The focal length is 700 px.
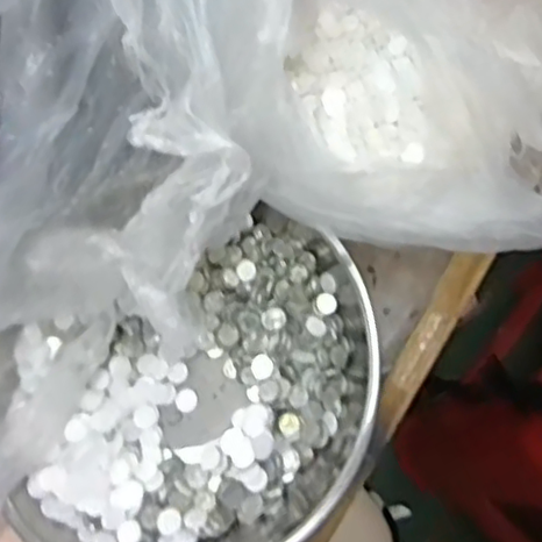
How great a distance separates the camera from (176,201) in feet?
1.23

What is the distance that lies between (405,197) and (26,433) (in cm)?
25.0

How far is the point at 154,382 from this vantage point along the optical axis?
0.46 meters

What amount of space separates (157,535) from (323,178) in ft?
0.71

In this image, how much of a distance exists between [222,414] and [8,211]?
0.577 ft

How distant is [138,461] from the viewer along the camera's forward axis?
440 millimetres

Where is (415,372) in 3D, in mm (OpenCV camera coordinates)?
(86, 56, 430)

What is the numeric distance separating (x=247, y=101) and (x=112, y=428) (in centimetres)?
21.2

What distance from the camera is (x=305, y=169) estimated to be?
1.324 feet

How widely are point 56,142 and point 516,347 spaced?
0.73 m

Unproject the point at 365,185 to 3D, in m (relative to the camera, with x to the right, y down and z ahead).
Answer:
(0.056, -0.051, 0.406)

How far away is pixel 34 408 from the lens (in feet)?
1.40

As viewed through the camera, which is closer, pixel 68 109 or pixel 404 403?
pixel 68 109

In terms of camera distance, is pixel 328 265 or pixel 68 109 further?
pixel 328 265

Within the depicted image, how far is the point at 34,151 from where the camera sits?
0.37 m

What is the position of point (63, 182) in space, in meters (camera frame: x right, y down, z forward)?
(-0.115, -0.051, 0.391)

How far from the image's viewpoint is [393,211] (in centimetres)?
40.1

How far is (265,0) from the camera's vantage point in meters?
0.34

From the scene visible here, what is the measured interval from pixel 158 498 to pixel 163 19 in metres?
0.27

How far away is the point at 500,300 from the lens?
934 mm
